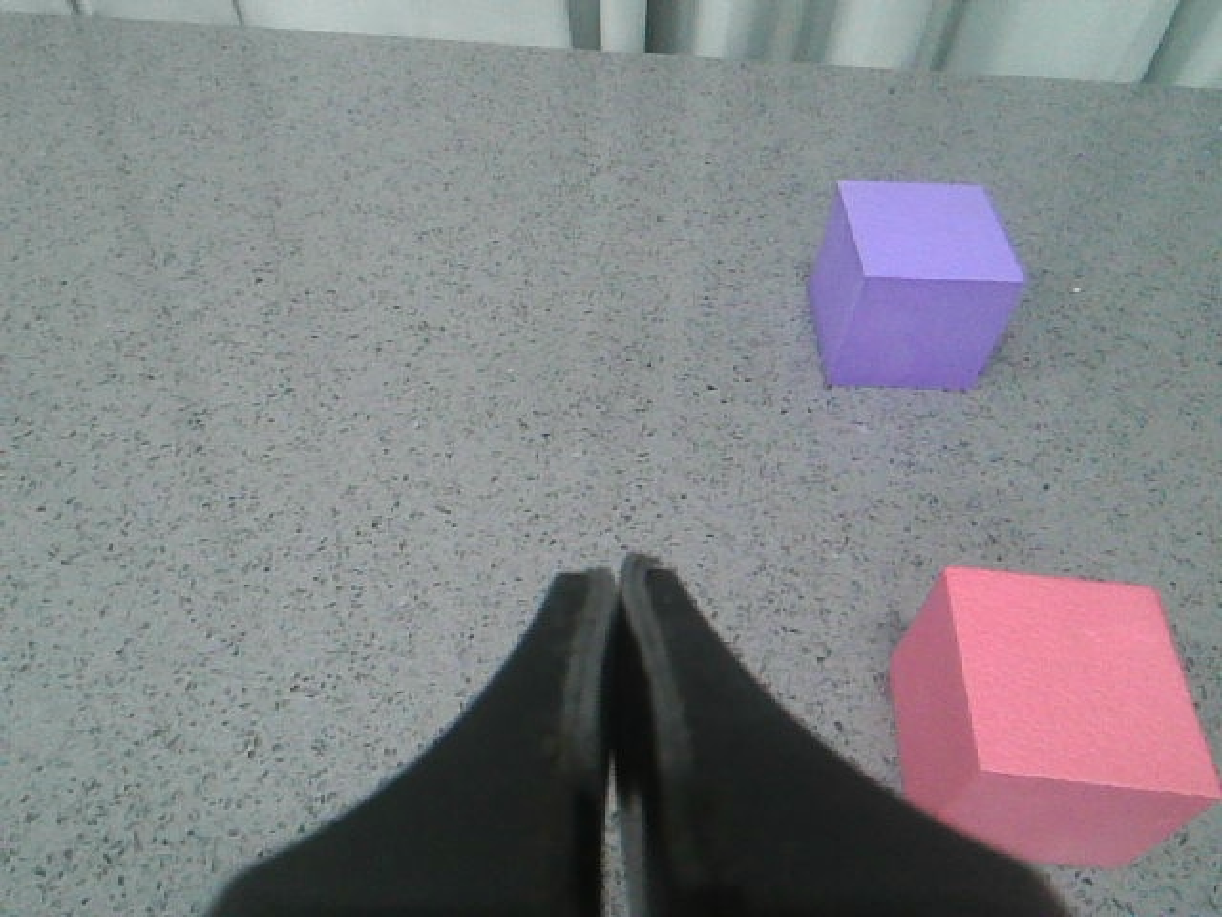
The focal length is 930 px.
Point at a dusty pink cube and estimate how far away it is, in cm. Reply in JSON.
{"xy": [1054, 744], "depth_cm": 23.3}
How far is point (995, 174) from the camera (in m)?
0.502
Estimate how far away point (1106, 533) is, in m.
0.348
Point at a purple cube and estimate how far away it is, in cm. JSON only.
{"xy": [913, 291], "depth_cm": 35.3}
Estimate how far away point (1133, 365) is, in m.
0.409
